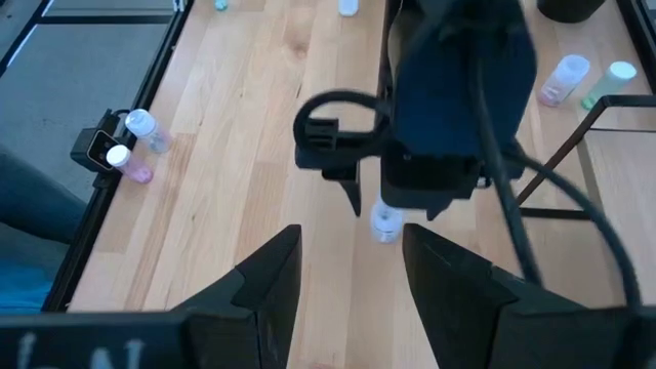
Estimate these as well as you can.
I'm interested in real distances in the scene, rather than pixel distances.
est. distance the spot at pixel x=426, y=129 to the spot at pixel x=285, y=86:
0.385 metres
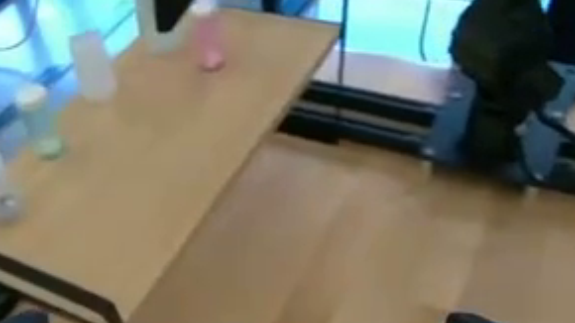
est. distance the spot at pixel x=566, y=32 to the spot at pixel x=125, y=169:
0.857 metres
